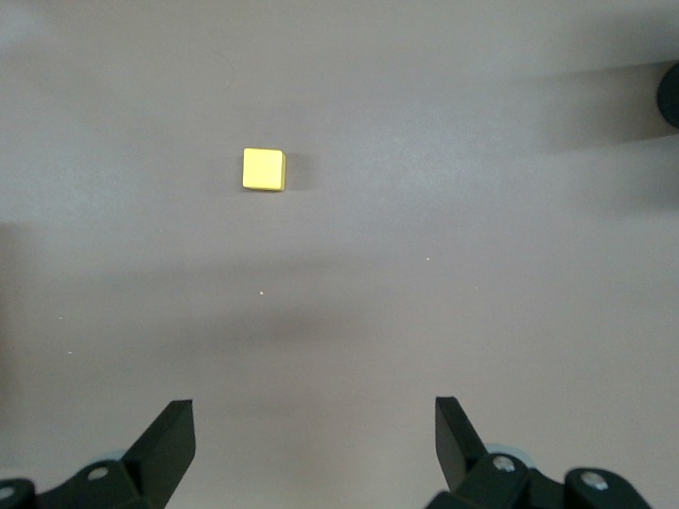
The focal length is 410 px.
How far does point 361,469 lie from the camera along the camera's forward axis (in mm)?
633

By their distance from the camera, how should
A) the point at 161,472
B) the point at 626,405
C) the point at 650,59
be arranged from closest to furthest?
1. the point at 161,472
2. the point at 650,59
3. the point at 626,405

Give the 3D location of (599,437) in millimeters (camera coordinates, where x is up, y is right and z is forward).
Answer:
(-273, 387, 611)

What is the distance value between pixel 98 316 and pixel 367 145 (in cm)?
47.6

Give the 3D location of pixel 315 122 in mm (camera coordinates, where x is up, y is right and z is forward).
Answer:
(186, -37, 571)

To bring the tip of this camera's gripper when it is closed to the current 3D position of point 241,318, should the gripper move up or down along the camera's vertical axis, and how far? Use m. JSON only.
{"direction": "down", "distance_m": 0.033}

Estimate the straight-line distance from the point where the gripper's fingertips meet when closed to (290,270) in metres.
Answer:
0.440

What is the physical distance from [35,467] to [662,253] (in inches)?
39.58

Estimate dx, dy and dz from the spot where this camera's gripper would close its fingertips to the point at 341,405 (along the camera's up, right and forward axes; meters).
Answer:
(-0.167, 0.009, 0.457)

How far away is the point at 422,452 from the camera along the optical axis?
625mm

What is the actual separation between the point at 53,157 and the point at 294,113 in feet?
1.169

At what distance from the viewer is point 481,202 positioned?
1.887 ft

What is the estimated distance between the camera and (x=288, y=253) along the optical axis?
0.595 meters

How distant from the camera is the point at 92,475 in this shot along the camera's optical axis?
101 millimetres

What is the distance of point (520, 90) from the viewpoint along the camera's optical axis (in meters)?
0.554

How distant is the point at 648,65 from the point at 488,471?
65.5cm

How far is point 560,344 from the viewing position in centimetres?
59.5

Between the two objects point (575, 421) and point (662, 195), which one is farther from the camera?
point (575, 421)

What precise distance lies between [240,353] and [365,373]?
0.190 m

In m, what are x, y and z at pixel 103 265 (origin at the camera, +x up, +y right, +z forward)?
(-0.014, -0.356, 0.607)

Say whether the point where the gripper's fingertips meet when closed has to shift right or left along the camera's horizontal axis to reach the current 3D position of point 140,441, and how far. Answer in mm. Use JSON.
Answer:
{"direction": "left", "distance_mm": 48}

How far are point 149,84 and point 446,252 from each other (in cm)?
48.2

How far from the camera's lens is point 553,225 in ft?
1.886

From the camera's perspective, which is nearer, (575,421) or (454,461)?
(454,461)

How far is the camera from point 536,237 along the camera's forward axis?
57.8cm

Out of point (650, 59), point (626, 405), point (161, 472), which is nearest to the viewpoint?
point (161, 472)

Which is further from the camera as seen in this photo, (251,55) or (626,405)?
(626,405)
